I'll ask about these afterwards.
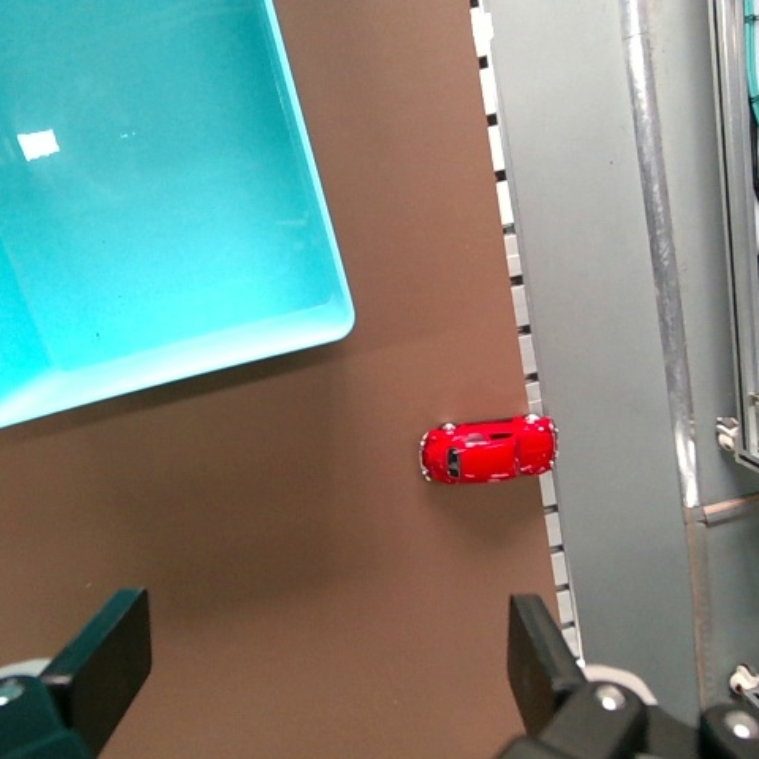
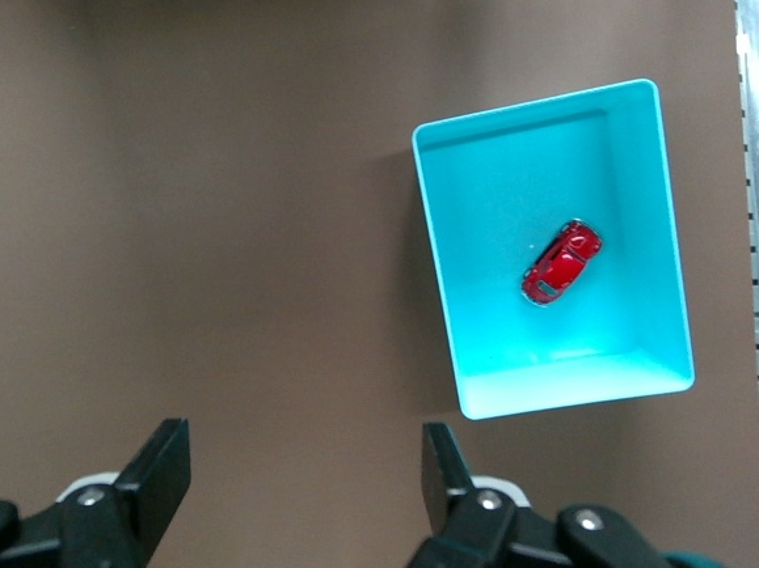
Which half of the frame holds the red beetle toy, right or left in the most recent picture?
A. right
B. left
A.
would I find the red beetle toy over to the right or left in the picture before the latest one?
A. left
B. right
B.
